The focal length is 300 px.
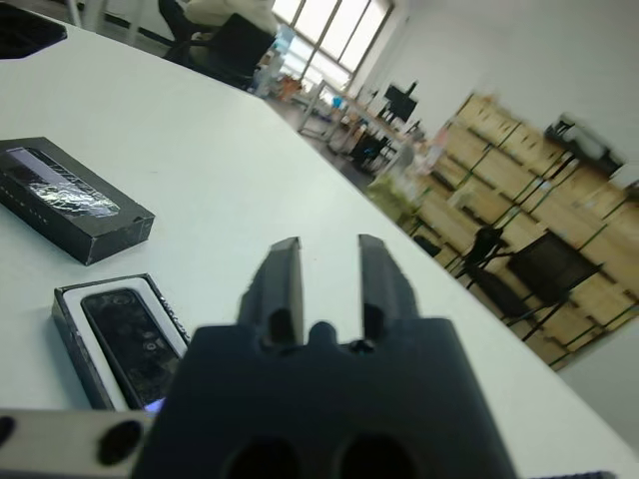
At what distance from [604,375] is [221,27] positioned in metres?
3.486

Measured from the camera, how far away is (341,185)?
710 millimetres

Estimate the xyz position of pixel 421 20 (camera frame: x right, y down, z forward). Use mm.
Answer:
(1227, -3150, 3919)

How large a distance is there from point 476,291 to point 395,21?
13.357 ft

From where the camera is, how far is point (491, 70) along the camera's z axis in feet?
9.923

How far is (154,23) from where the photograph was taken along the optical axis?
9.249 ft

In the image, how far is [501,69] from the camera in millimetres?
2965

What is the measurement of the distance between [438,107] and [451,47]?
29.08 inches

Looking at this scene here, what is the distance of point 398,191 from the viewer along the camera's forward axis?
2474 millimetres

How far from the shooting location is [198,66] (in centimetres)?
208.9

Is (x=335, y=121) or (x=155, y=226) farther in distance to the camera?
(x=335, y=121)

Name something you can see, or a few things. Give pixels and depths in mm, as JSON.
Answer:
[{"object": "box", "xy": [75, 344], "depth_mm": 144}, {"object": "lid", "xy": [71, 200], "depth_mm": 198}]

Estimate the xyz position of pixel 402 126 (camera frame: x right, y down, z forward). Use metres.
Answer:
(0.931, -1.659, 3.778)

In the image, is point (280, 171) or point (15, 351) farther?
point (280, 171)

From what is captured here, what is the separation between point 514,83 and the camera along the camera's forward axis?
9.450 feet

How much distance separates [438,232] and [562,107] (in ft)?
5.182

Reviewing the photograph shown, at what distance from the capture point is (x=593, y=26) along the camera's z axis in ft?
8.117
